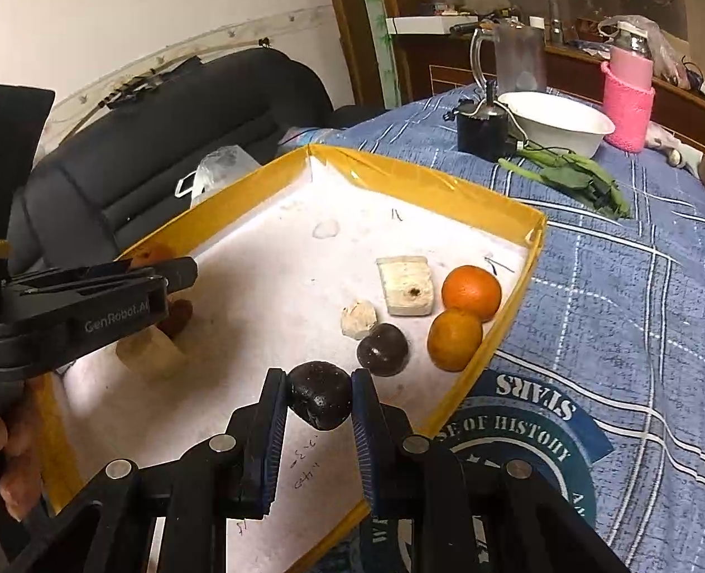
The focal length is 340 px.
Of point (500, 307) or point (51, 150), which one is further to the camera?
point (51, 150)

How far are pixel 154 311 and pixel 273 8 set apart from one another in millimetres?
1467

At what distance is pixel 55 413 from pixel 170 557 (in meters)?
0.203

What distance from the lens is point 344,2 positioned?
96.9 cm

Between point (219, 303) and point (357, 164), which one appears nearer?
point (219, 303)

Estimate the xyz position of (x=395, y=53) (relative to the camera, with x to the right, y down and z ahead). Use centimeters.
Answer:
(17.3, -81.2, 99.5)

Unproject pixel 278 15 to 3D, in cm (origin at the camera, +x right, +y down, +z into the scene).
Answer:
(-26.2, -110.5, 105.1)

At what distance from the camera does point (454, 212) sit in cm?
25.4

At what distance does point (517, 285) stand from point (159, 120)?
3.237 ft

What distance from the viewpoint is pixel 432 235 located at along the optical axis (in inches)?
10.11

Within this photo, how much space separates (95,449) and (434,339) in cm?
21.3

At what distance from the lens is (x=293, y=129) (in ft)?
2.951

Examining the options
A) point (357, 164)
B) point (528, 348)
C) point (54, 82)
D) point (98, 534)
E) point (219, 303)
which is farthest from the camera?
point (54, 82)

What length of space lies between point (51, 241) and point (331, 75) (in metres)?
1.289

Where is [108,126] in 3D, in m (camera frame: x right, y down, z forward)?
(-0.661, -0.453, 0.694)

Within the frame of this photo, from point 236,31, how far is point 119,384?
132.4 centimetres

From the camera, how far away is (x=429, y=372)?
0.177m

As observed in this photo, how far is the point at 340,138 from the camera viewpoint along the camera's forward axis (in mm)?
403

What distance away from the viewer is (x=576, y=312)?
0.626 ft

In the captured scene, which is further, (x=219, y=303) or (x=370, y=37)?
(x=370, y=37)

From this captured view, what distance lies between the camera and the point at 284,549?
11.9cm

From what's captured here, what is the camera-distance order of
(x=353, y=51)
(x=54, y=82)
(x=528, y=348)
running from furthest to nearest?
1. (x=353, y=51)
2. (x=54, y=82)
3. (x=528, y=348)

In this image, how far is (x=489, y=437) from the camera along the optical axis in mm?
150
